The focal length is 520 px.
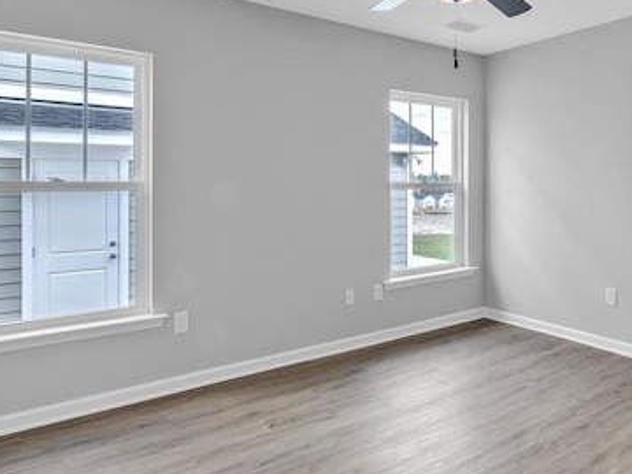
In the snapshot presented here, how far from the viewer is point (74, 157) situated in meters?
3.31

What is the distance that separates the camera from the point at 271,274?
387 cm

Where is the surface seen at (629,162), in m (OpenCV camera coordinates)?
(2.39, -0.56, 3.57)

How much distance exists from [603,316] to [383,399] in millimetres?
1985

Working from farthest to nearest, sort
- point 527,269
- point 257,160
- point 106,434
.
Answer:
point 527,269 > point 257,160 > point 106,434

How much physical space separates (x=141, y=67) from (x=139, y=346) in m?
1.72

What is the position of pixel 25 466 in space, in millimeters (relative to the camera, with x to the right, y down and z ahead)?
(-1319, 1060, 2816)

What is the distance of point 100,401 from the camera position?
3380 millimetres

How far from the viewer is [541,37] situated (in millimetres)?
4082

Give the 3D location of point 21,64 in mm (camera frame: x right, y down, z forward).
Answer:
(-1589, -972, 3160)

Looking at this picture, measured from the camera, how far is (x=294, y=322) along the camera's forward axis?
157 inches

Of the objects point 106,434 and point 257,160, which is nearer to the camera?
point 106,434

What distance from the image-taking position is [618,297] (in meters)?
3.73

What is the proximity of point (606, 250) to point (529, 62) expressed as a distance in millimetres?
1805

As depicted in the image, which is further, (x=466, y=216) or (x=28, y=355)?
(x=466, y=216)

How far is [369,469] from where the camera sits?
250 cm

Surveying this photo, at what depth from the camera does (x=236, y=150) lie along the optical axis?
3.68 metres

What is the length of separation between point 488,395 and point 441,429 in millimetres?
544

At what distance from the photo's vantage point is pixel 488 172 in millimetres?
4841

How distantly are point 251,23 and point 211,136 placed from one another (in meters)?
0.85

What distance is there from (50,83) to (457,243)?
11.3 feet

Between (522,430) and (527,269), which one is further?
(527,269)

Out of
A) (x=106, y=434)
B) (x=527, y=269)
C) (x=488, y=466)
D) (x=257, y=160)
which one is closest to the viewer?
(x=488, y=466)
